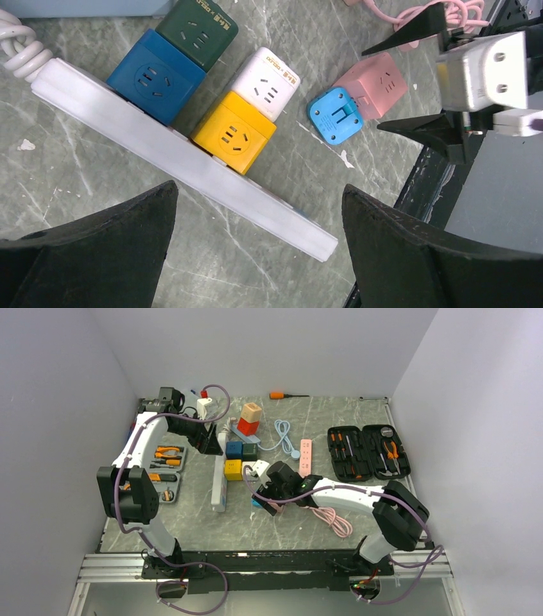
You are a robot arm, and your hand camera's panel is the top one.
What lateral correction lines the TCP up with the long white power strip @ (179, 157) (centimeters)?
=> Approximately 6.9 cm left.
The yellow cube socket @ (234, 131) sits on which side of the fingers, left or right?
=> My answer: left.
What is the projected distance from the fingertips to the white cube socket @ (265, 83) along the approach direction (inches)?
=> I'd say 5.9 in.
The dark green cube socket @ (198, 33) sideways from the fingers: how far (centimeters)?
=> Probably 6.1 cm left.
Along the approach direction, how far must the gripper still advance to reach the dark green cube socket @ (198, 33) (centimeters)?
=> Around 16.1 cm to go.
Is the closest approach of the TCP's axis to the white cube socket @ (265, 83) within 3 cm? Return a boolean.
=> False
